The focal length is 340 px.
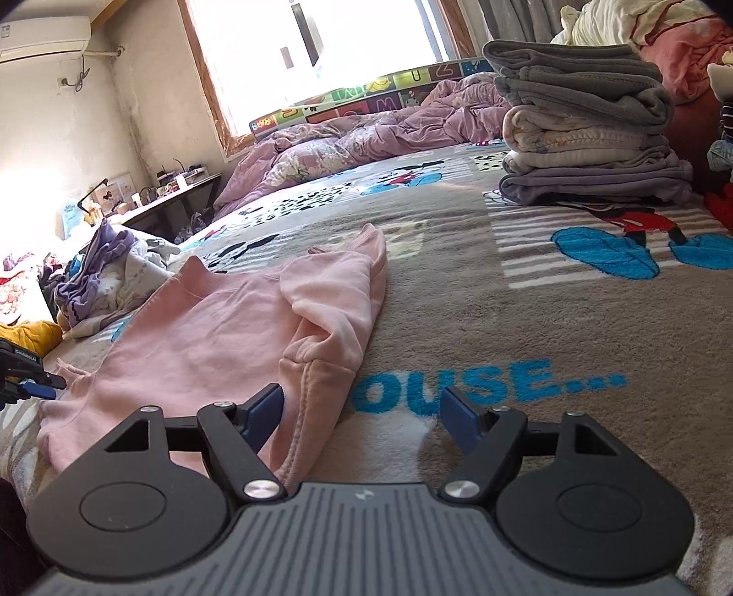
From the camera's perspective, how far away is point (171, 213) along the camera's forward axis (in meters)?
2.162

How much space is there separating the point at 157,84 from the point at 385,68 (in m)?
1.577

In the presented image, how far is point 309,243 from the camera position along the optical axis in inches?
19.74

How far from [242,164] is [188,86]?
2.710 feet

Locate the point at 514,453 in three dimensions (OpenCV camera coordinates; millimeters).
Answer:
(36, 34, 70)

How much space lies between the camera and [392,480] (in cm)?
14.2

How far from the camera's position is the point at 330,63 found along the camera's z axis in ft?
5.140

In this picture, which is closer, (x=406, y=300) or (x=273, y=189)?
(x=406, y=300)

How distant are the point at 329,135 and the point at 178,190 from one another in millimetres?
973

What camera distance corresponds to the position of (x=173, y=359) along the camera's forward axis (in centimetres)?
29.4

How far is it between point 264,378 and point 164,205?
1.831m

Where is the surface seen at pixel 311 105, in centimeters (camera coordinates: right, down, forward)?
(-27.5, -111.7, 161.6)

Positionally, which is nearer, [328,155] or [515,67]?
[515,67]

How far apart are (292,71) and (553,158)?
6.091ft

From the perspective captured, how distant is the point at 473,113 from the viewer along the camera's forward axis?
3.909 feet

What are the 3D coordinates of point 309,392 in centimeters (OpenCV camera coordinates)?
(-2.4, 3.9, 15.4)

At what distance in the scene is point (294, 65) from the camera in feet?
5.247

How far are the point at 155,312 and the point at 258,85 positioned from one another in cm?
193.9

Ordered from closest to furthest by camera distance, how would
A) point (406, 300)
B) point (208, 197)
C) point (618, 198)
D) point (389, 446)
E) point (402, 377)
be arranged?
point (389, 446), point (402, 377), point (406, 300), point (618, 198), point (208, 197)

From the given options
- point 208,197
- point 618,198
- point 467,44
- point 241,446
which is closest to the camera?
point 241,446

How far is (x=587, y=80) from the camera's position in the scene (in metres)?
0.281

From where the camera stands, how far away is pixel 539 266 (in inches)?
10.04

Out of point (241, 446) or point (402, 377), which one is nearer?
point (241, 446)
